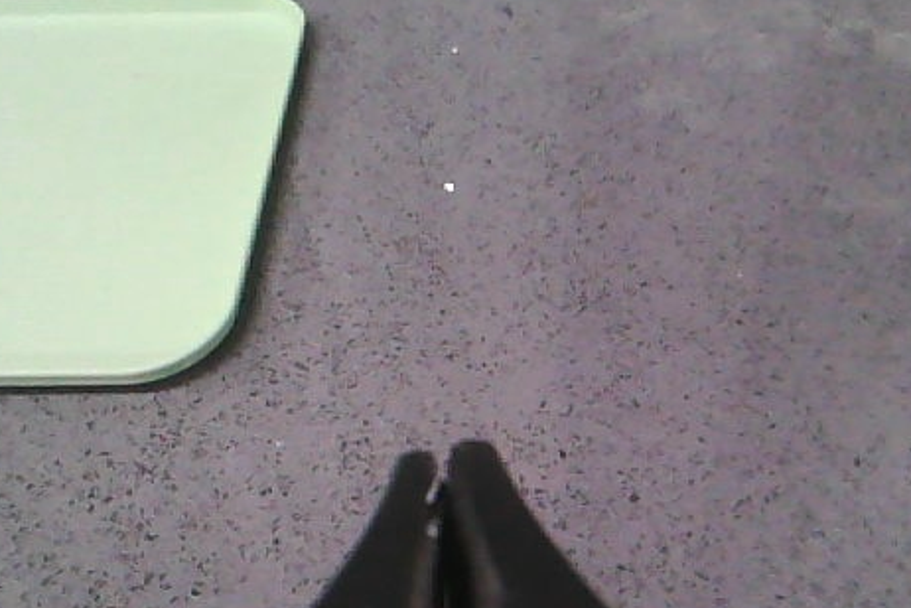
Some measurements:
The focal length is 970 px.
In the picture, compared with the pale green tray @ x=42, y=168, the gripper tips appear lower.
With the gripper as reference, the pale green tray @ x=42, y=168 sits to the left.
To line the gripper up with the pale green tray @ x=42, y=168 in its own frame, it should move 7.2in left and 1.8in down.
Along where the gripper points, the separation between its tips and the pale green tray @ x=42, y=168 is 12.7in.
